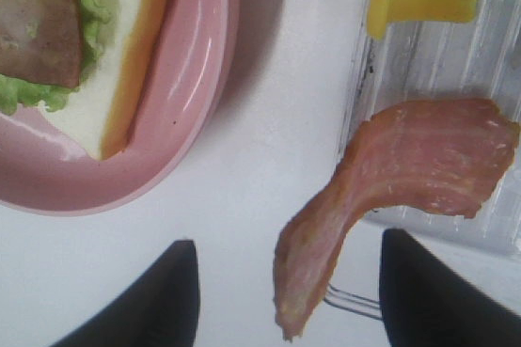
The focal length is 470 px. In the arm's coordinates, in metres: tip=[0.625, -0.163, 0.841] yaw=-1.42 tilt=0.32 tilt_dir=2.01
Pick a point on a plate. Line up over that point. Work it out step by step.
Plate: at (34, 170)
Where the gripper would land: (282, 266)
Offset right in the picture ≈ -0.150 m
Offset up in the picture ≈ -0.036 m, ignoring height (the point only appears above the landing spot because of the viewpoint)
Picture right, in the arm's axes = (cos(yaw), sin(yaw)) = (cos(-1.42), sin(-1.42)) = (0.150, -0.989)
Picture up, in the arm's axes = (-sin(yaw), cos(yaw)) = (0.989, 0.150)
Move = offset right × picture right + offset up × picture up = -0.150 × (0.150, -0.989) + (-0.036) × (0.989, 0.150) = (-0.058, 0.143) m
New position = tip + move = (0.625, -0.163) + (-0.058, 0.143) = (0.567, -0.020) m
Distance to move = √((-0.058)² + 0.143²) = 0.154 m
Lined up already (within 0.02 m)? 0.154 ≥ 0.02, so no
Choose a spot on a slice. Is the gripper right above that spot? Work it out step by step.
Slice: at (97, 116)
Where the gripper would land: (282, 266)
Offset right in the picture ≈ -0.103 m
Offset up in the picture ≈ 0.002 m
Picture right, in the arm's axes = (cos(yaw), sin(yaw)) = (cos(-1.42), sin(-1.42)) = (0.150, -0.989)
Picture up, in the arm's axes = (-sin(yaw), cos(yaw)) = (0.989, 0.150)
Move = offset right × picture right + offset up × picture up = -0.103 × (0.150, -0.989) + 0.002 × (0.989, 0.150) = (-0.013, 0.102) m
New position = tip + move = (0.625, -0.163) + (-0.013, 0.102) = (0.612, -0.061) m
Distance to move = √((-0.013)² + 0.102²) = 0.103 m
Lined up (within 0.02 m)? 0.103 ≥ 0.02, so no
